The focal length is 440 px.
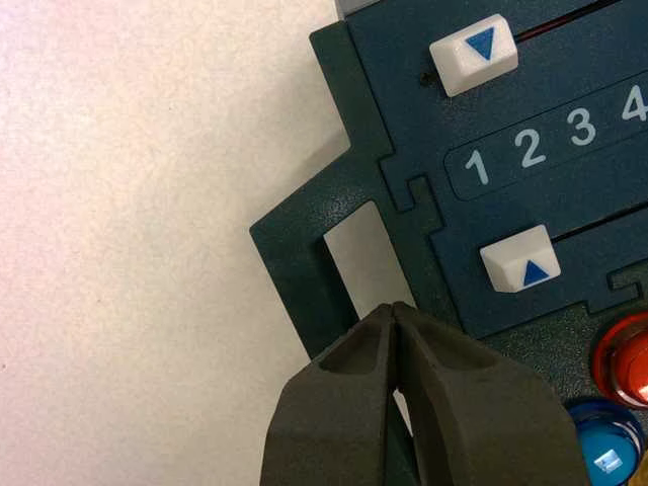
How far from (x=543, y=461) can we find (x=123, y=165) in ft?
0.649

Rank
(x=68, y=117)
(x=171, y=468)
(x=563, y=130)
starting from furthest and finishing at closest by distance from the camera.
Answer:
(x=171, y=468)
(x=68, y=117)
(x=563, y=130)

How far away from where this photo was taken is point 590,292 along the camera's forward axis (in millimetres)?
118

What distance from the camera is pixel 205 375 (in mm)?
226

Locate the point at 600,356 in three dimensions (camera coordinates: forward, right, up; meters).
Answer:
(0.122, 0.082, -0.034)

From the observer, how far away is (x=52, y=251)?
216 mm

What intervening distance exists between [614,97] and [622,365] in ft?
0.246

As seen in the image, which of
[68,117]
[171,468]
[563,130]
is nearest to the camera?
[563,130]

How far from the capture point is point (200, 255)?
0.211m

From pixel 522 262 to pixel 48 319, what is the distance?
0.725 ft

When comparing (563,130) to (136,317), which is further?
(136,317)

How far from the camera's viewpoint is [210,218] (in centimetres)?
20.6

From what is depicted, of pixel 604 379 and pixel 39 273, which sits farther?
pixel 39 273

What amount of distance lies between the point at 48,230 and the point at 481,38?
0.205 meters

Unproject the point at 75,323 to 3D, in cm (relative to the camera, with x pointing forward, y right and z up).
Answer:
(22.5, -12.1, -4.0)

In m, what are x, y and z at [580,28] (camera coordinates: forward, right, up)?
(0.101, 0.062, 0.052)

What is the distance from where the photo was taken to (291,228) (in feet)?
0.399

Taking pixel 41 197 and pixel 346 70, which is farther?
pixel 41 197

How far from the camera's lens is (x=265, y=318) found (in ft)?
0.707

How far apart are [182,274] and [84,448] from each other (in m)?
0.116

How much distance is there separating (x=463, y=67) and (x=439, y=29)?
0.039ft

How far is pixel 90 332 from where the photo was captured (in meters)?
0.225

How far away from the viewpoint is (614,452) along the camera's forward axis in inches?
4.88
